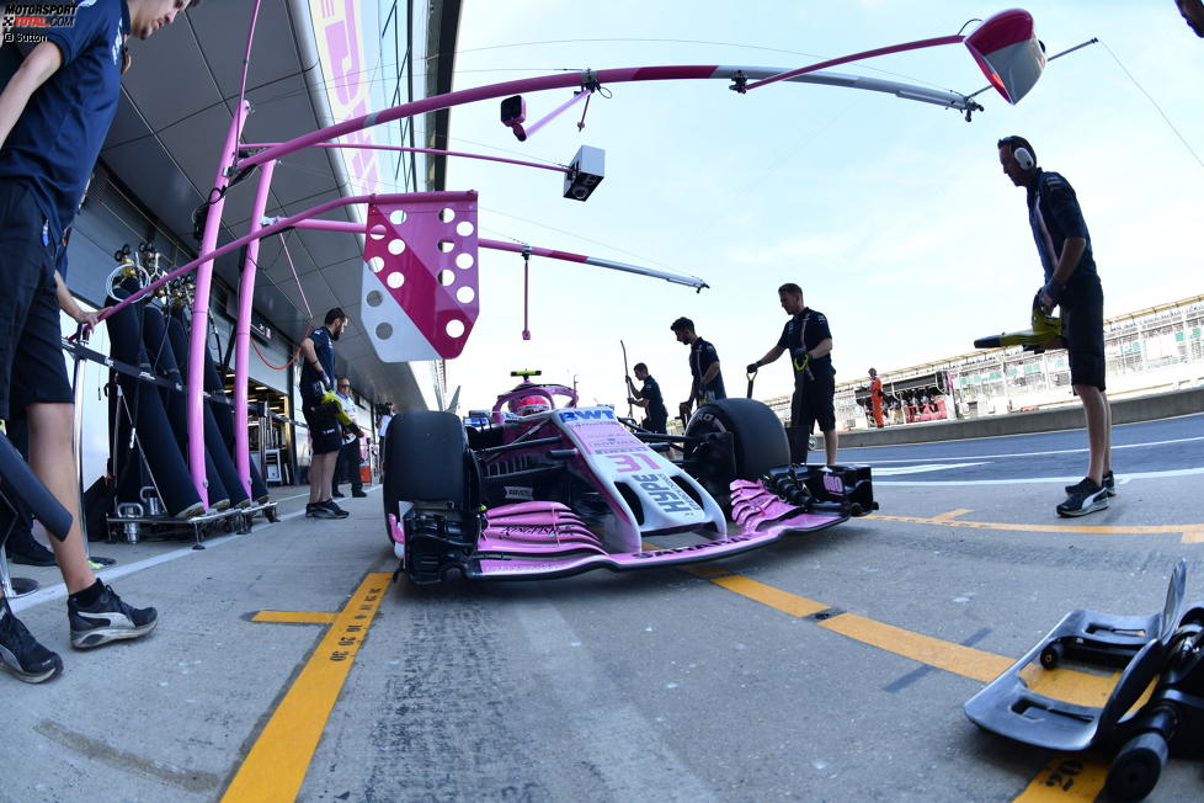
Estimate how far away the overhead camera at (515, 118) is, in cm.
505.9
